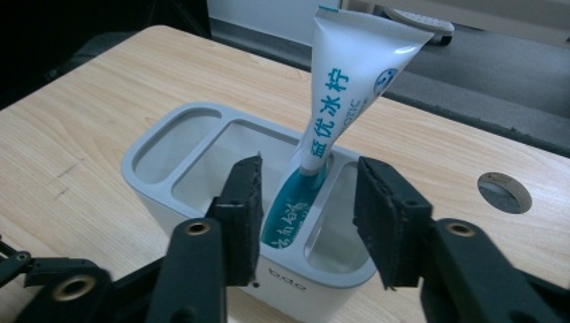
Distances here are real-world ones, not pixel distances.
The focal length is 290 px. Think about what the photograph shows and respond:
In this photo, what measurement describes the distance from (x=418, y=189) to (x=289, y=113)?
16.9 cm

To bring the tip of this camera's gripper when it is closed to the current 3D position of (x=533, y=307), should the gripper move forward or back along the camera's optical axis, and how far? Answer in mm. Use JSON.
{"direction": "back", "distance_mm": 66}

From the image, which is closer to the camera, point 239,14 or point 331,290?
point 331,290

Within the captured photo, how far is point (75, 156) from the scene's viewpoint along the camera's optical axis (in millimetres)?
310

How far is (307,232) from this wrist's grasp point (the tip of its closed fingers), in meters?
0.04

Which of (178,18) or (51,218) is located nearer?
(51,218)

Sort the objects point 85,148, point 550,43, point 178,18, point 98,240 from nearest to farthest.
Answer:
point 98,240
point 85,148
point 550,43
point 178,18

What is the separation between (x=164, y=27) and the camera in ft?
1.59

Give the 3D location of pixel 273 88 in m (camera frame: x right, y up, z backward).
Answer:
(-0.015, 0.098, -0.392)

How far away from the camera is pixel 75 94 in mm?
374

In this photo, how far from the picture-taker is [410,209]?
0.07 metres

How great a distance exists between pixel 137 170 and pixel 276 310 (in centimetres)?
14.3

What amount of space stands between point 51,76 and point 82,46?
7.26 inches

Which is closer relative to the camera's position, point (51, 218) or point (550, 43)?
point (51, 218)

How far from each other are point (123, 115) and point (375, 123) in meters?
0.31

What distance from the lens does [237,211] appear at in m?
0.07

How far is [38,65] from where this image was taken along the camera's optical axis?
1188mm

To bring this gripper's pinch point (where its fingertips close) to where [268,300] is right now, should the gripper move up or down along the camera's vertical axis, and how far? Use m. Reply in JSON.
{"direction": "down", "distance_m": 0.092}

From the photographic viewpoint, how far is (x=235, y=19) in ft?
4.98

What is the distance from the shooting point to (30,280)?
199 mm

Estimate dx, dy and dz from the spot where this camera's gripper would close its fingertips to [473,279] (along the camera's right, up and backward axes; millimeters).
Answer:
(25, -15, 61)

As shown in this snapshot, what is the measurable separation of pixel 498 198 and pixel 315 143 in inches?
11.26

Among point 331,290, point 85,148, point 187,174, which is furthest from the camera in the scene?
point 85,148

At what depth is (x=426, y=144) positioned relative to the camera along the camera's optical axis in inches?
13.12

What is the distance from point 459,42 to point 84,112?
1.87 meters

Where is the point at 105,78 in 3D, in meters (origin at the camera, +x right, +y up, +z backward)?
(-0.244, 0.113, -0.396)

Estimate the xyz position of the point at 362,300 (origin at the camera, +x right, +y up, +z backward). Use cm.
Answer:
(6.0, -10.8, -22.6)
